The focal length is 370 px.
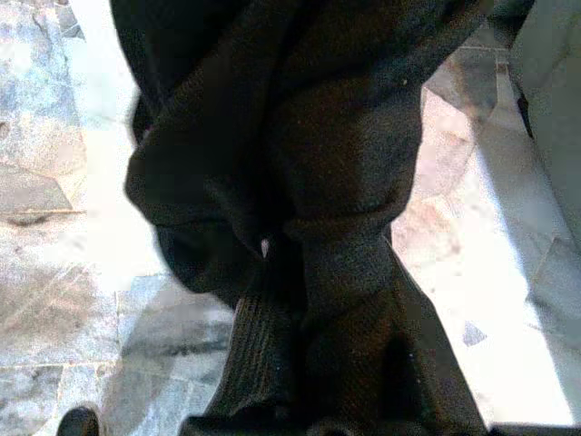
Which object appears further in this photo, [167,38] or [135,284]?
[135,284]

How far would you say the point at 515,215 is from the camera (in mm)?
846

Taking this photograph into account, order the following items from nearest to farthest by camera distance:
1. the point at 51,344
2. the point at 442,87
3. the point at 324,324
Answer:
1. the point at 324,324
2. the point at 51,344
3. the point at 442,87

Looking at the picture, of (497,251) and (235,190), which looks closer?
(235,190)

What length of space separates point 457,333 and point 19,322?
2.871ft

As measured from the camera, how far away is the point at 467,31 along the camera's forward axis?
2.39 inches

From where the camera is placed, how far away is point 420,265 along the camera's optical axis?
79.3 centimetres

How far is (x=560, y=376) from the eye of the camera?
2.425 feet

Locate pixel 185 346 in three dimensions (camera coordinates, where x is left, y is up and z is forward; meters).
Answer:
(0.202, -0.256, 0.700)

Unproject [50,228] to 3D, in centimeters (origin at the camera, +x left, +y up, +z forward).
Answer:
(51.5, -3.5, 78.3)

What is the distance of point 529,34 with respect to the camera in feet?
2.682

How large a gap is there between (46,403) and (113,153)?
1.692 feet

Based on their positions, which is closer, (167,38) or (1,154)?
(167,38)

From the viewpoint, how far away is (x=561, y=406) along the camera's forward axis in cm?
71.8

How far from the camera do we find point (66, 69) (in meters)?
0.922

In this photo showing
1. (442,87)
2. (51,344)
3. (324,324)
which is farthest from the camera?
(442,87)

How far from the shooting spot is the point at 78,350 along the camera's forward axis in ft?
2.275

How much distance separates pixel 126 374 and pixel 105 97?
63.9cm

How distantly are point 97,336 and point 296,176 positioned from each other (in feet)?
2.567

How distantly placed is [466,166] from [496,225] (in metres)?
0.153

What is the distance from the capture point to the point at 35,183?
819 millimetres

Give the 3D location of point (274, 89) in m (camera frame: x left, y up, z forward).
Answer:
(0.003, 0.020, 0.061)

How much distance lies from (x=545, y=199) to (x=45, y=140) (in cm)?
117.6
